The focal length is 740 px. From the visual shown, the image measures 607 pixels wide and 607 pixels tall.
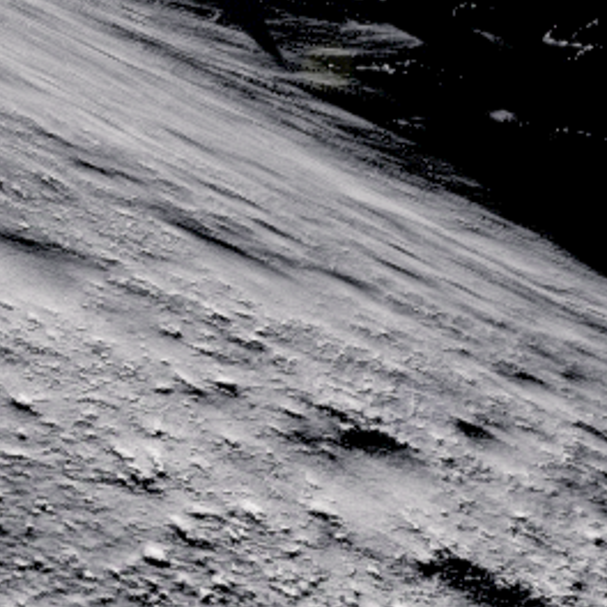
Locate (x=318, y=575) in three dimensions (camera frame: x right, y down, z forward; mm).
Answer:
(67, 936, 2724)

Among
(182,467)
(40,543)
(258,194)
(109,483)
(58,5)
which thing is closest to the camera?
(40,543)

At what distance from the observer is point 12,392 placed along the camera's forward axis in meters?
2.80

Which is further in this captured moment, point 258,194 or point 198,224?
point 258,194

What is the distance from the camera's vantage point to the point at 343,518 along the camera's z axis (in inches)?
125

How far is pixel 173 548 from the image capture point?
8.12ft

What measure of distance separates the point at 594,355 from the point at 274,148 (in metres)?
9.18

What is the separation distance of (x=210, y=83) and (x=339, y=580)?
22.9 m

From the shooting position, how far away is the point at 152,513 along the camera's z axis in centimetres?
258

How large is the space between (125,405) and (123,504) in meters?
0.63

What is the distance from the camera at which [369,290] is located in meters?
7.95

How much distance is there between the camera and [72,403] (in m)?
2.93

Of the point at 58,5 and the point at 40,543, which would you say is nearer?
the point at 40,543

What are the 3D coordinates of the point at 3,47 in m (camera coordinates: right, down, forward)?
(-4.59, -4.01, 11.39)

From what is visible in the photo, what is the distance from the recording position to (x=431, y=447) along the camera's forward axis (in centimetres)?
445

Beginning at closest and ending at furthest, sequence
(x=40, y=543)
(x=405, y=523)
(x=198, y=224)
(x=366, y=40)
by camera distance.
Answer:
(x=40, y=543) < (x=405, y=523) < (x=198, y=224) < (x=366, y=40)

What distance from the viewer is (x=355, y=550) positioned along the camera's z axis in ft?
9.81

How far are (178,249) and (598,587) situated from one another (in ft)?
12.1

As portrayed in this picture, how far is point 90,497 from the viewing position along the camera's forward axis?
250 cm

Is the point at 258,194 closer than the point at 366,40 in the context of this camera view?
Yes

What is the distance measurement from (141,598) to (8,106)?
6285 millimetres

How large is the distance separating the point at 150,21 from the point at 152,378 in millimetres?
34429

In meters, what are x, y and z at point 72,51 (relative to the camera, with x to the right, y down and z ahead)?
(-4.81, -5.36, 15.41)
